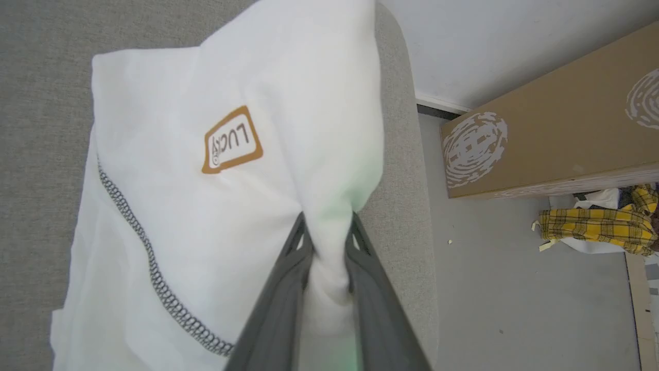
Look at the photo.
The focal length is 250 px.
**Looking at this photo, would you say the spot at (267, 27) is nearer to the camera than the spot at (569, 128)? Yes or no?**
yes

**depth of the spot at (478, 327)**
~697 mm

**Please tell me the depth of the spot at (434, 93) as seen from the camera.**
~721 mm

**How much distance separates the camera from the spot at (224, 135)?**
~109 mm

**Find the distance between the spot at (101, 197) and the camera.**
~138 mm

